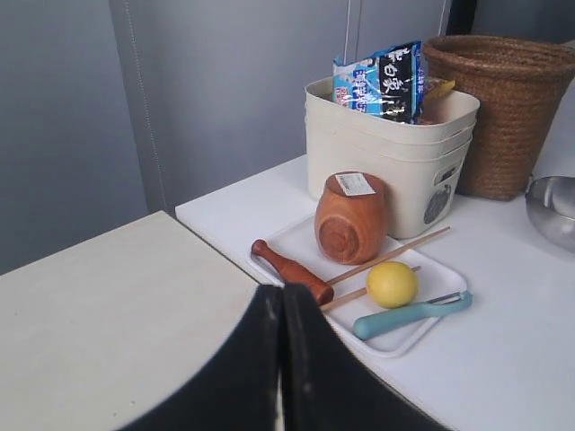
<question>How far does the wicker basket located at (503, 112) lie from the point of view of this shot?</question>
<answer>I'd estimate 668 mm.</answer>
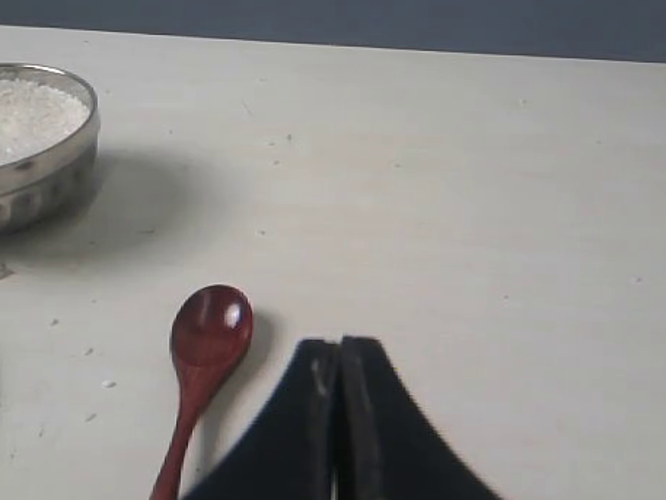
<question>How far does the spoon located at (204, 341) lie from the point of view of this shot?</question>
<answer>I'd estimate 350 mm.</answer>
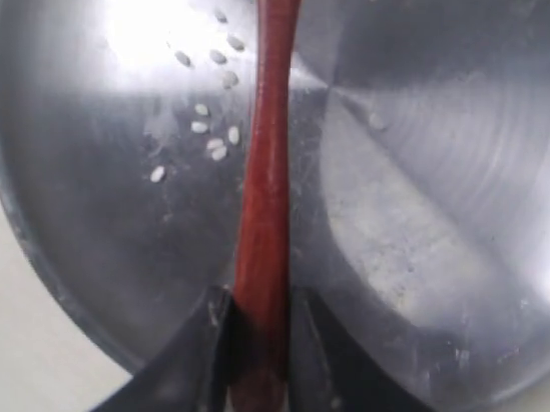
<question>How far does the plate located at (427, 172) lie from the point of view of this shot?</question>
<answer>I'd estimate 153 mm.</answer>
